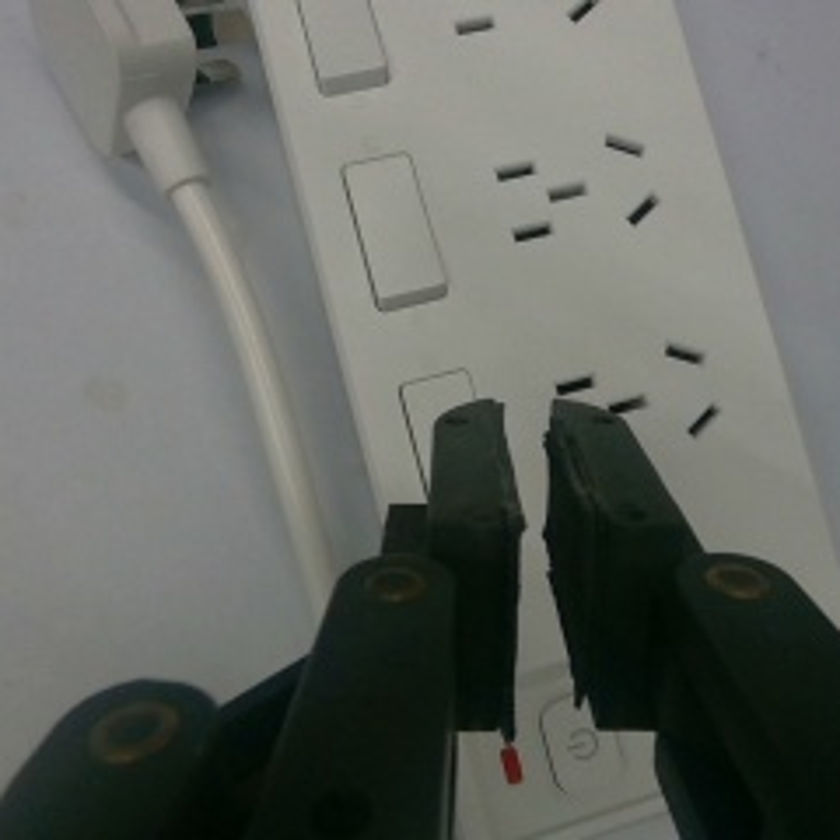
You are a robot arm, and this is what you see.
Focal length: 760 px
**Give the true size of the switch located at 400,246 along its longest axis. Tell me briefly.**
2.9 cm.

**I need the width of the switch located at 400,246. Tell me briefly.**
Probably around 1.3 cm.

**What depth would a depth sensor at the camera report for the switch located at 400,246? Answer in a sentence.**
That's 14.5 cm.

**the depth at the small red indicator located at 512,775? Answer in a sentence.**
The depth is 13.9 cm.

